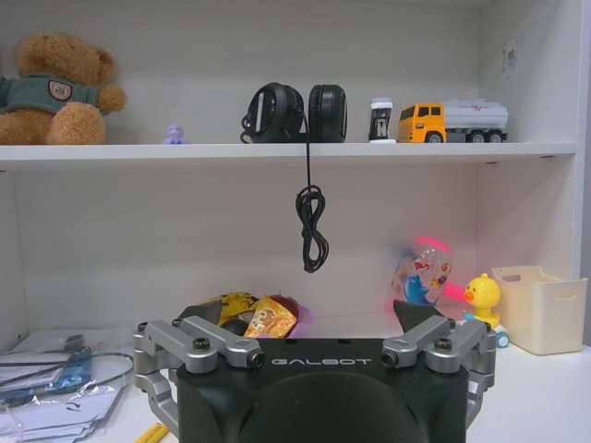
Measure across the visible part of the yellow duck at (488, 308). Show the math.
Actual size ≈ 9.0 cm
Edges: (475, 278), (497, 326)
Size in pixels = √((497 - 475)² + (326 - 278)²) = 53 px
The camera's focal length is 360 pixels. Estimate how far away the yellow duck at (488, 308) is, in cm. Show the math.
Distance = focal length × actual size / size in pixels = 360 × 9.0 / 53 = 61.1 cm
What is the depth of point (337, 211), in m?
0.772
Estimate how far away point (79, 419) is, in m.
0.434
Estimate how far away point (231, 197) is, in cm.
73.2
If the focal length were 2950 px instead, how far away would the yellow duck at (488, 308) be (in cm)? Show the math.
Distance = focal length × actual size / size in pixels = 2950 × 9.0 / 53 = 500.9 cm
